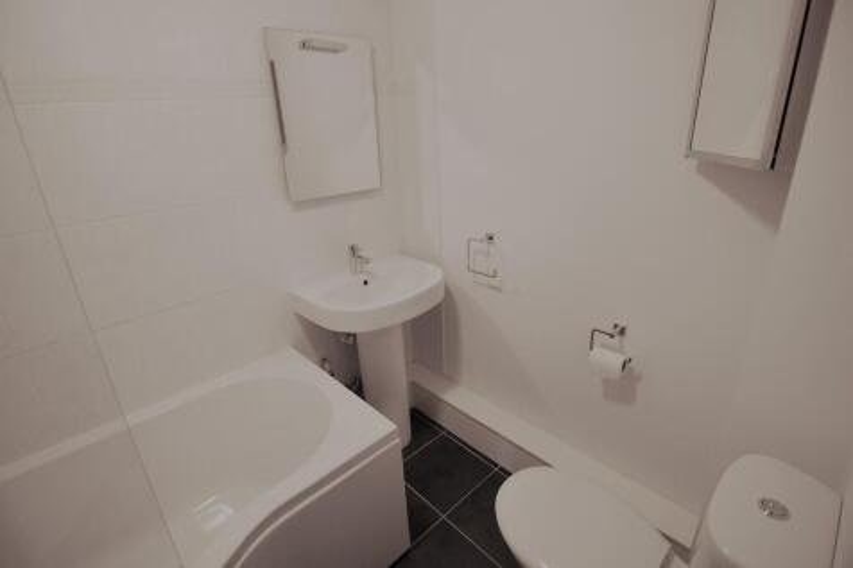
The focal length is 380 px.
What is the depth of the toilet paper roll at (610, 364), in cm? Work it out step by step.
Edges: (589, 358), (631, 358)
Physical span: about 13.8 cm
Span in the image = 631 - 589 = 42 px
Depth = focal length * physical span / span in the image = 380 * 13.8 / 42 = 124.9 cm
